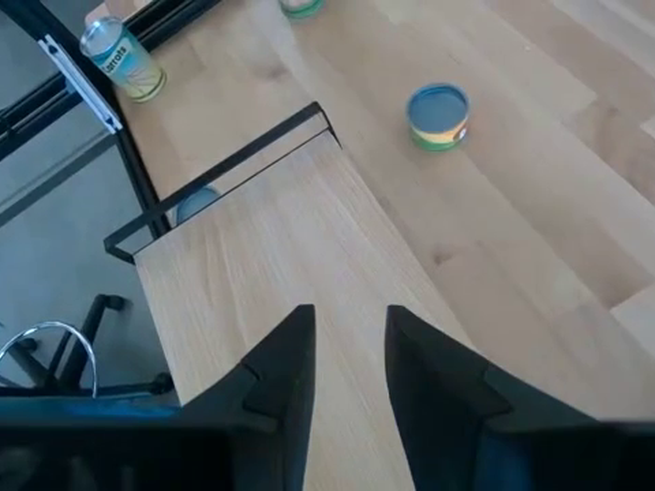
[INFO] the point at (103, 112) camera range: 0.63 meters.
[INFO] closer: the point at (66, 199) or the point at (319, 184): The point at (319, 184).
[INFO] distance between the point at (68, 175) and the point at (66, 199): 0.11 meters.
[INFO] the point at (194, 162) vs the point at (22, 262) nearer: The point at (194, 162).
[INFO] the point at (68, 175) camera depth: 1.82 meters.
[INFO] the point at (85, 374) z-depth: 1.42 meters.
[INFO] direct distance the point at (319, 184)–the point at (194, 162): 0.30 meters.
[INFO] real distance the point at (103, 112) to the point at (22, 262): 1.44 meters.
